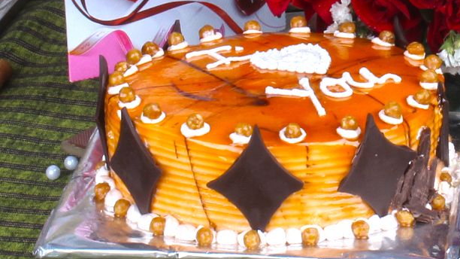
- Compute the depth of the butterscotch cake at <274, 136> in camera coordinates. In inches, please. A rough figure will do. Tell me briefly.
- It's roughly 35 in from the lens.
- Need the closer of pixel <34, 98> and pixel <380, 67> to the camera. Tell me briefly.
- Pixel <380, 67> is nearer.
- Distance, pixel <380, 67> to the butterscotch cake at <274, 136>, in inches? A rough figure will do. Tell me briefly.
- It comes to 4 in.
